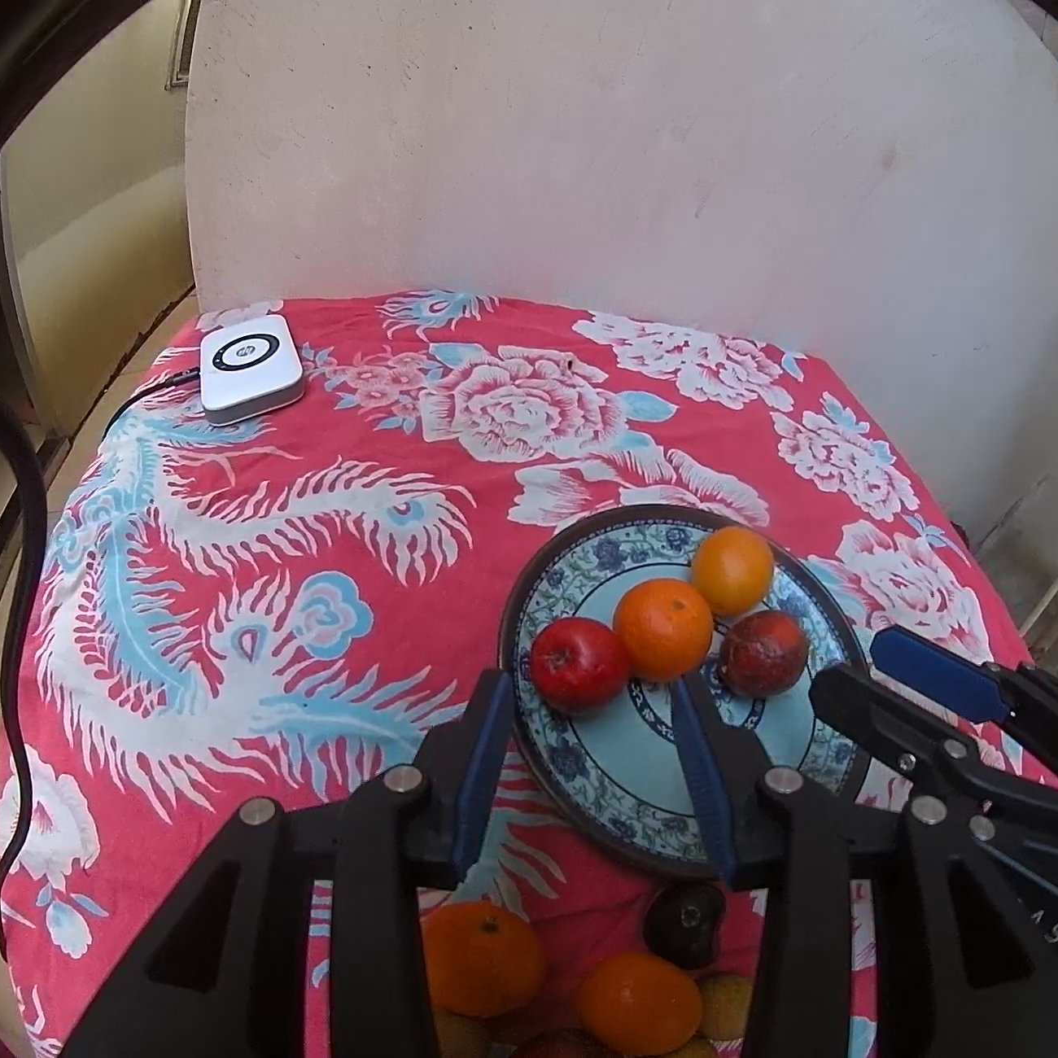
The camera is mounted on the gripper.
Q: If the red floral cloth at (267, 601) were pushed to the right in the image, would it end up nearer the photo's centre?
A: Yes.
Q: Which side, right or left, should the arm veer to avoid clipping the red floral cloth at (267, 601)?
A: Right.
